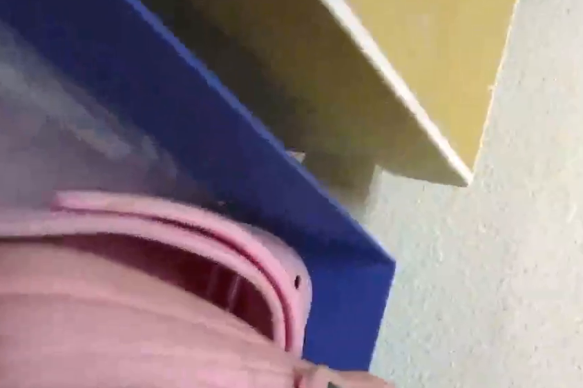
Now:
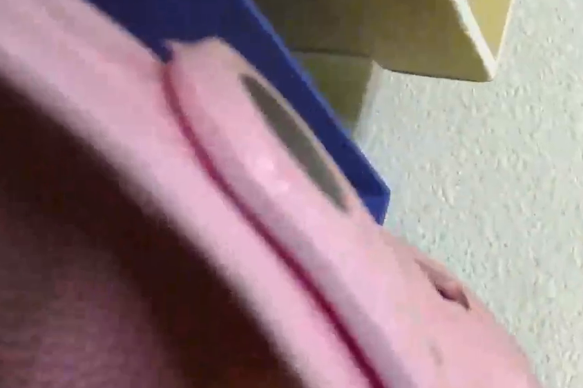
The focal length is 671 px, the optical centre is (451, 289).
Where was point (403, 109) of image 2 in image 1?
[401, 197]
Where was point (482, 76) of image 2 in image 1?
[462, 184]
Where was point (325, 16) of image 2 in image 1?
[350, 146]
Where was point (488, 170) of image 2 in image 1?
[469, 236]
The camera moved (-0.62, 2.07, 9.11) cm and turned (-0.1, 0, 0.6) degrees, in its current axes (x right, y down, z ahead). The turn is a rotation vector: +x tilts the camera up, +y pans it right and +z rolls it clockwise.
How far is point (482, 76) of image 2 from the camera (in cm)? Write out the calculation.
Same point in image 1: (462, 184)
Lens distortion: small
Corrected for the turn = (462, 184) rotated by (0.1, 0, -0.6) degrees = (461, 183)
Shift in y = 183 − 76 = 107 px
Pixels from centre = 183 − 289 = -106 px
Depth = (focal length × move down − pixels from centre × move ahead) / shift = (671 × 2.07 − (-106) × 9.11) / 107 = (1388.97 − (-965.66)) / 107 = 2354.63 / 107 = 22.0 cm
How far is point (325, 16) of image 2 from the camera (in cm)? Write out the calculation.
Same point in image 1: (350, 146)
Lens distortion: small
Corrected for the turn = (350, 146) rotated by (0.1, 0, -0.6) degrees = (348, 146)
Shift in y = 146 − 16 = 130 px
Pixels from centre = 146 − 289 = -143 px
Depth = (focal length × move down − pixels from centre × move ahead) / shift = (671 × 2.07 − (-143) × 9.11) / 130 = (1388.97 − (-1302.73)) / 130 = 2691.7 / 130 = 20.7 cm
